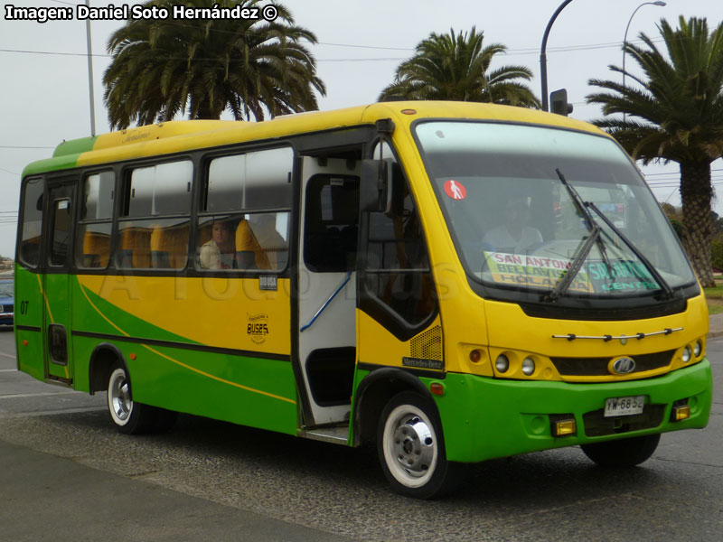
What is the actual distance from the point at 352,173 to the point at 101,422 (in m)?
4.76

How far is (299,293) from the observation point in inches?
294

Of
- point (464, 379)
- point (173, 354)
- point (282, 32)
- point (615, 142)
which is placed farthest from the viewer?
point (282, 32)

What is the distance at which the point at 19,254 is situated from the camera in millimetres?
11602

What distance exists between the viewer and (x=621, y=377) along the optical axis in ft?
20.5

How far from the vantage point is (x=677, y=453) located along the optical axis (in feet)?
26.0

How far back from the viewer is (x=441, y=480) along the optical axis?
629cm

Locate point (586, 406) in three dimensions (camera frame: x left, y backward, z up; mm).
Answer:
(-1349, -6109, -808)

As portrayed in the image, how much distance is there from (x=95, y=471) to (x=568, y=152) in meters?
4.29

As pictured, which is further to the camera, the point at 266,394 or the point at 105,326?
the point at 105,326

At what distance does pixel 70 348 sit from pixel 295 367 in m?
4.03

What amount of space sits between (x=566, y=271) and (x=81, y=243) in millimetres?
5903

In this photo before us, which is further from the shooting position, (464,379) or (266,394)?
(266,394)

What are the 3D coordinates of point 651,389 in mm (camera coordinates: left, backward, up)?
(-1805, -6363, -741)

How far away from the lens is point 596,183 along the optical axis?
6.95 meters

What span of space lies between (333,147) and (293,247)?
2.65 feet

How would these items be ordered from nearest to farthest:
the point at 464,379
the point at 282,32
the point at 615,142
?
the point at 464,379 → the point at 615,142 → the point at 282,32

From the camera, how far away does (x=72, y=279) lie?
1049 cm

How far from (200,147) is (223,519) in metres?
3.74

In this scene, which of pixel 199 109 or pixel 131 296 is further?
pixel 199 109

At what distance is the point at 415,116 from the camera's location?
267 inches

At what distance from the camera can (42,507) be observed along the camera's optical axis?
6703 mm

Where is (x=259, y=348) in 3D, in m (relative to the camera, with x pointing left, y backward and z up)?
(0.78, -7.84, -0.59)
